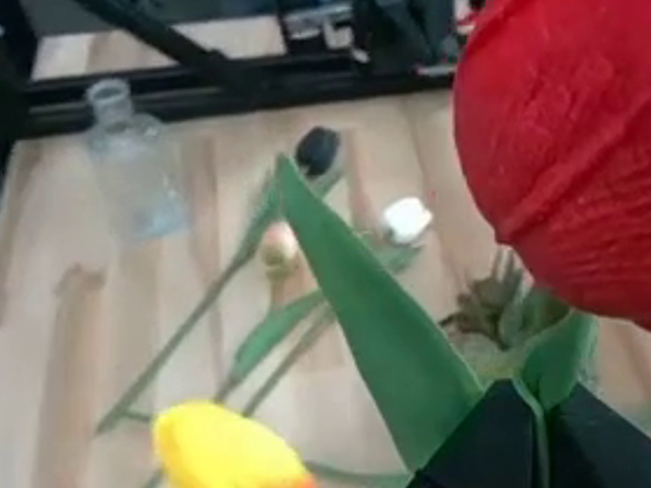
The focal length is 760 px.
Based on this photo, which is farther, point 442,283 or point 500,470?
point 442,283

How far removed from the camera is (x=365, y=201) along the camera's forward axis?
0.682m

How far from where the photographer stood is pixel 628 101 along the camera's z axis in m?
0.076

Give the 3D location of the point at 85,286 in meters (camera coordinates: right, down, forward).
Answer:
(-0.184, 0.035, 0.647)

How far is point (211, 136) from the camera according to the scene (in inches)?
30.28

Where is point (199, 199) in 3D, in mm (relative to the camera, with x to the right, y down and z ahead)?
(-106, -38, 708)

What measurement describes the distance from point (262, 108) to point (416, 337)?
0.698 meters

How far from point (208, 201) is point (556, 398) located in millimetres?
624

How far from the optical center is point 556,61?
80 millimetres

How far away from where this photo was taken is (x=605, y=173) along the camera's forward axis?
7.9 cm

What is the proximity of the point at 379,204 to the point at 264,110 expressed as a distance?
0.182 meters

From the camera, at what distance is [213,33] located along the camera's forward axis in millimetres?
899

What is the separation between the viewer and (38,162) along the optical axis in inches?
30.14

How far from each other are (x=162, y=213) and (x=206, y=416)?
0.488m

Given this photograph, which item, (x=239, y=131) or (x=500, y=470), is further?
(x=239, y=131)

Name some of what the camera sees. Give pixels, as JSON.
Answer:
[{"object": "green leaf", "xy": [381, 344]}]

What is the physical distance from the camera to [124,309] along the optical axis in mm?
626

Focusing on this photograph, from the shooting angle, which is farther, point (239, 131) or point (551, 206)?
point (239, 131)
